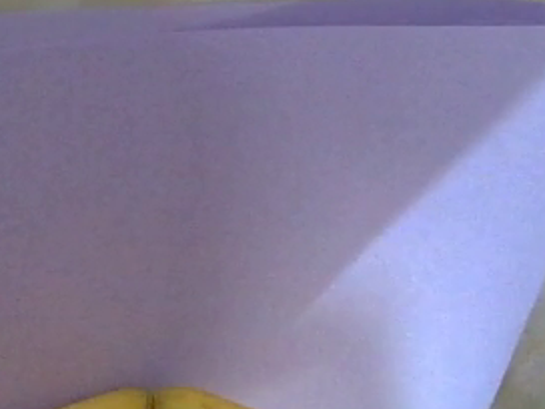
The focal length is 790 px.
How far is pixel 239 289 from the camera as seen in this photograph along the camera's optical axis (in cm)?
9.3

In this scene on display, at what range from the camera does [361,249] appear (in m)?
0.103

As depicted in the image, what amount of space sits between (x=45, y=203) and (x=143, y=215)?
0.011 meters

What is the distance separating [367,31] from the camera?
8.6 centimetres

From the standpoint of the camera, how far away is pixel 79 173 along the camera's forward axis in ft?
0.237

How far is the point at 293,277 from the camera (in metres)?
0.098

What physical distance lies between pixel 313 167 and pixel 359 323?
2.9 centimetres

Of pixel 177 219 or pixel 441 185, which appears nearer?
pixel 177 219

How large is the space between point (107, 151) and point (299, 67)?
2.2 centimetres

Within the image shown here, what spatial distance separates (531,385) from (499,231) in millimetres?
56

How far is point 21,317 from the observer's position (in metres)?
0.076

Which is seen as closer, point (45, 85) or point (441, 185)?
point (45, 85)

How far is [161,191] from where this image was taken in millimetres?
79

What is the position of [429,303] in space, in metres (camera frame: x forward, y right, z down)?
(0.119, 0.022, 0.014)

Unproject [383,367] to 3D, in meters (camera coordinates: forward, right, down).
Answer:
(0.120, 0.015, 0.023)

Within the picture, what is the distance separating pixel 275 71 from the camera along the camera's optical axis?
8.1cm

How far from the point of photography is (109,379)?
0.287ft

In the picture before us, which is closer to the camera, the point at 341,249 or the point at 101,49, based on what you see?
the point at 101,49

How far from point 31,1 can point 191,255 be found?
0.114ft

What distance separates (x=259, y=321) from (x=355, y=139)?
2.5cm

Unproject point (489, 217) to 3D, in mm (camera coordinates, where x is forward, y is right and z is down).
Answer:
(117, 30, 1)
